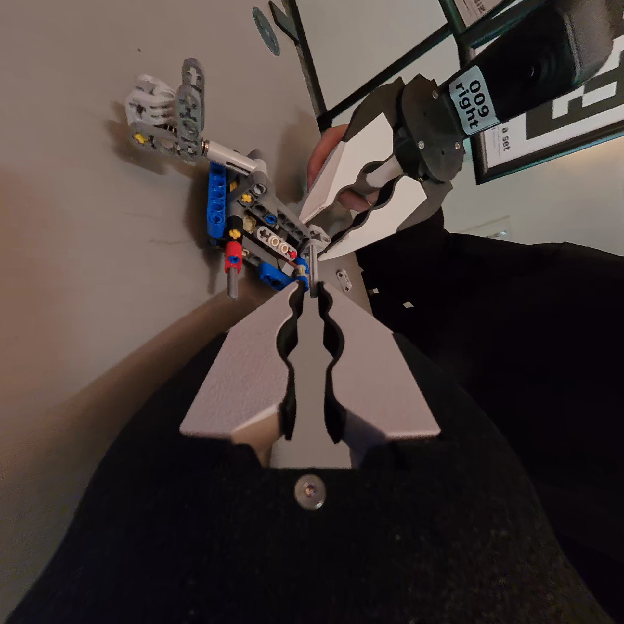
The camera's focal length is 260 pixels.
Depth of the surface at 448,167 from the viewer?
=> 20.4 cm
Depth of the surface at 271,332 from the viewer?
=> 9.6 cm
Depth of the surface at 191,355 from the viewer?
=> 11.9 cm
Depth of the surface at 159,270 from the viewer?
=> 11.5 cm
